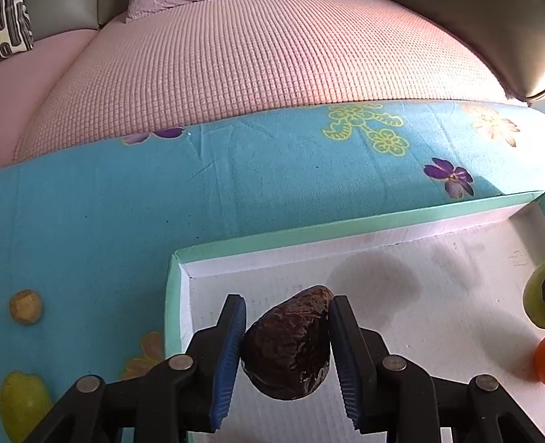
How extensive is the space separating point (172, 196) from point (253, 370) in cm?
15.9

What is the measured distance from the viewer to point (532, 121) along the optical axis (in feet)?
0.984

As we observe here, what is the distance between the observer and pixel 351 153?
0.811 ft

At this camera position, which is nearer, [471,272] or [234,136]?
[471,272]

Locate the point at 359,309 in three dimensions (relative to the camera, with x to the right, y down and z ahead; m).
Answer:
(0.051, 0.052, 0.173)

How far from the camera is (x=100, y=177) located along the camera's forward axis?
23.3cm

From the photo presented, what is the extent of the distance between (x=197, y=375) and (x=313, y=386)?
0.045 metres

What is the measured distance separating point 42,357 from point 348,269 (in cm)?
21.2

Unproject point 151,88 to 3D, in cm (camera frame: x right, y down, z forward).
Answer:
(-13.8, -15.1, 31.6)

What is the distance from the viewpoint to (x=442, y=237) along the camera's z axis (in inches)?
7.87

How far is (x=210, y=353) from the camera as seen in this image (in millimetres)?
81

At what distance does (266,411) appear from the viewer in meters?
0.141

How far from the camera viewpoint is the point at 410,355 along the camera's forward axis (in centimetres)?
15.6

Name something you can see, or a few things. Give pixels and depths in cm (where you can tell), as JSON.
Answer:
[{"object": "blue floral cloth", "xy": [74, 219], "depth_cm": 21.1}, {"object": "dark wrinkled date", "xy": [288, 350], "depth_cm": 9.2}, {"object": "yellow-green fruit", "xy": [23, 405]}, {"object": "small tan fruit", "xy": [26, 307], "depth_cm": 15.6}, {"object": "tray", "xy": [330, 230], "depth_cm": 17.6}, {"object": "green fruit", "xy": [538, 295], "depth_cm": 12.2}]

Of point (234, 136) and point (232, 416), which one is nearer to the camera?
point (232, 416)

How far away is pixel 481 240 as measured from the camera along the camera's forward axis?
0.198 m

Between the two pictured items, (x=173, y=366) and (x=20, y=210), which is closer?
(x=173, y=366)

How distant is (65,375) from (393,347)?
201 millimetres
